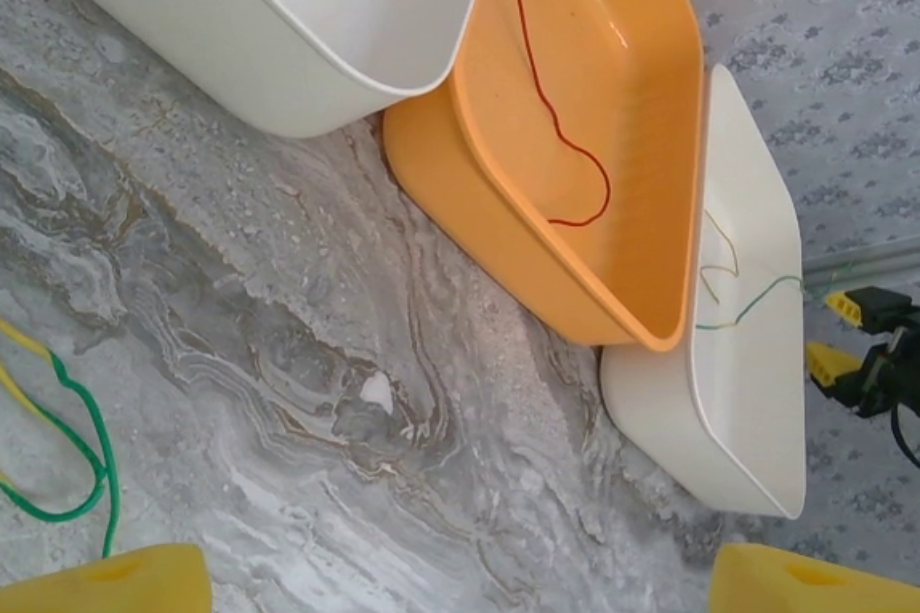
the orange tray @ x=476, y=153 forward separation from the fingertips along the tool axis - 22.0 centimetres
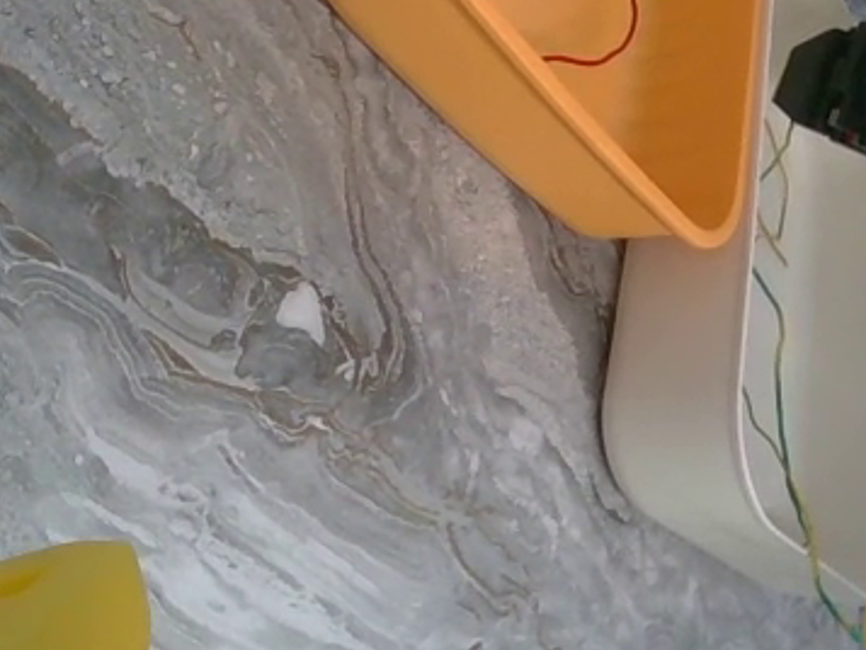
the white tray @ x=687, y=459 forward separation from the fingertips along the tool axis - 26.8 centimetres
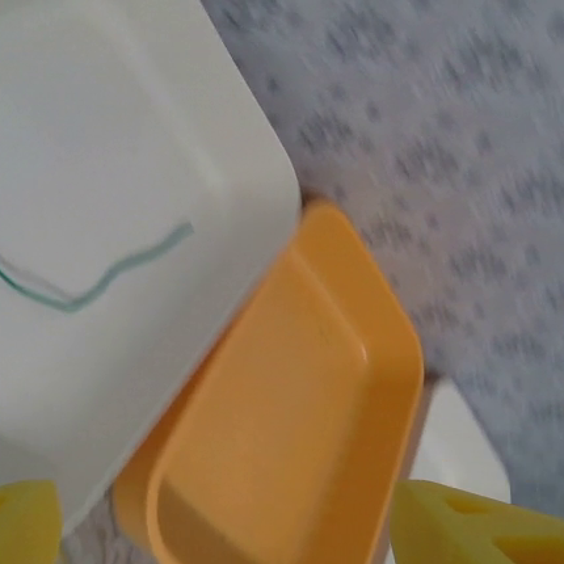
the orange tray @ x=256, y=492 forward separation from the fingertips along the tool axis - 27.8 centimetres
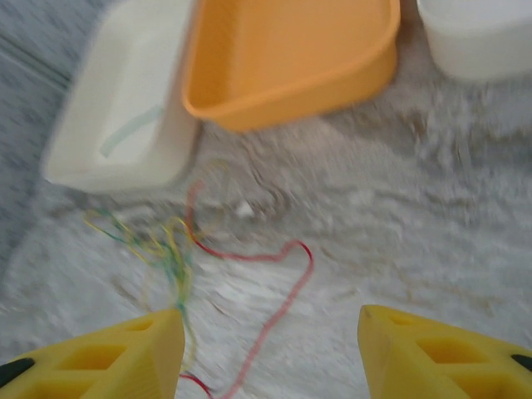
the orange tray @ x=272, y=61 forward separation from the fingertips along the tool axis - 39.7 centimetres
